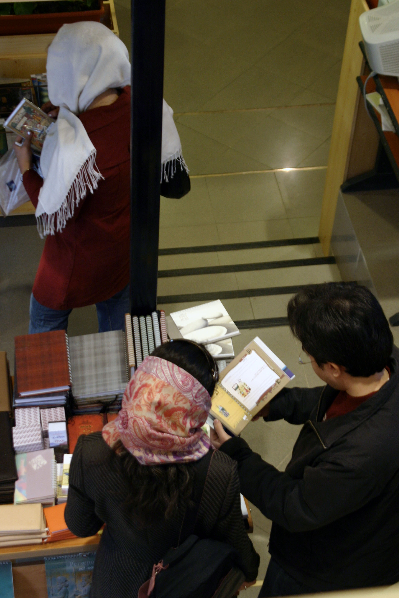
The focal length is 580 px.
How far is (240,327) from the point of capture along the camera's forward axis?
13.1ft

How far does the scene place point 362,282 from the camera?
3928 mm

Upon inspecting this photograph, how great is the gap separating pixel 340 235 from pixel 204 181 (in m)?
1.39

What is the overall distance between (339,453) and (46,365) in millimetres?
1326

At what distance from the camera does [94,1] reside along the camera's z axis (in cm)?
454

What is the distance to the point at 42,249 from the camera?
4344 millimetres

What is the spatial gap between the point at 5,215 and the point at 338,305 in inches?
74.9

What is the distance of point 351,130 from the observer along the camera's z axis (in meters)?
3.78

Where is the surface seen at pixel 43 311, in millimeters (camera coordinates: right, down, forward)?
(-784, 61, 2916)

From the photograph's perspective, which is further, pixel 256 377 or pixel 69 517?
pixel 256 377

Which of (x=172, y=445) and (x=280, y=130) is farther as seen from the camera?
(x=280, y=130)

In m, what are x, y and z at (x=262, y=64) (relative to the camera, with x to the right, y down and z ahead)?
(0.66, -2.47, 6.09)

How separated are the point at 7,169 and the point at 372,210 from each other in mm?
2450

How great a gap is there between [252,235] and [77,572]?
3.05 meters

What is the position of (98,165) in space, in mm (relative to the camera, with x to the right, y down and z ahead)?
(-414, -548, 2383)

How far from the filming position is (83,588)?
2099 mm

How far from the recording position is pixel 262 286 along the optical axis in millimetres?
4279

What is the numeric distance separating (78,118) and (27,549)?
5.38ft

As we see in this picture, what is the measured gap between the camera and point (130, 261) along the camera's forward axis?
2.60m

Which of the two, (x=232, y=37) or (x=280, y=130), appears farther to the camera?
(x=232, y=37)

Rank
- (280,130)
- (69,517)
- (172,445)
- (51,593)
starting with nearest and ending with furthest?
(172,445) → (69,517) → (51,593) → (280,130)

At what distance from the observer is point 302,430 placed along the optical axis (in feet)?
5.95

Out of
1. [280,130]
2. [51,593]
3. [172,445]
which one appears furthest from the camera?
[280,130]
